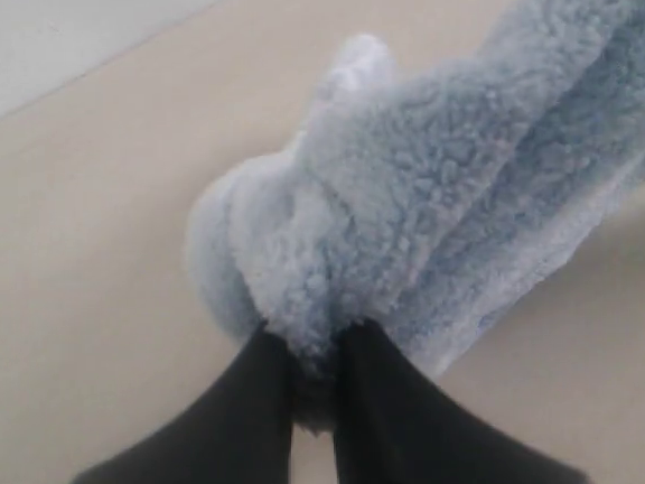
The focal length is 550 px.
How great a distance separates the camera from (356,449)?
77mm

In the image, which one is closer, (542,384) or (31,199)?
(542,384)

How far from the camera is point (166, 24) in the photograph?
0.484 m

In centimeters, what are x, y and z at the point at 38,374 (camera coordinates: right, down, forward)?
(-17.1, 8.0, 33.5)

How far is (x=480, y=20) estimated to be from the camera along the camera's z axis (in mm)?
399

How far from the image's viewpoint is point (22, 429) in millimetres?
321

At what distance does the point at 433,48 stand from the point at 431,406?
14.32 inches

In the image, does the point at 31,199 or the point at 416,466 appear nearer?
the point at 416,466

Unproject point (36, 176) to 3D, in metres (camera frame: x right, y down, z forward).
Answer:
(-0.221, -0.051, 0.423)

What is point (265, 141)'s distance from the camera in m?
0.385

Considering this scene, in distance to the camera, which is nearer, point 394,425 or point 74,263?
point 394,425

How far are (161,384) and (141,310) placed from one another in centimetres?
5.1

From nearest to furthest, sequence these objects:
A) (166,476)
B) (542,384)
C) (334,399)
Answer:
(166,476) < (334,399) < (542,384)

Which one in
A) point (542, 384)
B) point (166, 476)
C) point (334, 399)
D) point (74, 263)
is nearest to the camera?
point (166, 476)

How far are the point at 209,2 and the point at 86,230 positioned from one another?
9.54 inches

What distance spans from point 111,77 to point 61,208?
0.438 feet

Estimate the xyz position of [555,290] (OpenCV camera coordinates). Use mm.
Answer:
(125, 26, 302)

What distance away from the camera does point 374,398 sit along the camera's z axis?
0.078 metres

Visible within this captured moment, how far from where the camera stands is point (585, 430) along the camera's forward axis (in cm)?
26.6

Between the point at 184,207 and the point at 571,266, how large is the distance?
0.242m

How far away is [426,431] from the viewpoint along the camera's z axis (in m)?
0.069

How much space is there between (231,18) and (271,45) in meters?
0.059

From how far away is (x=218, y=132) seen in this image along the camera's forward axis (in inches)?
15.76
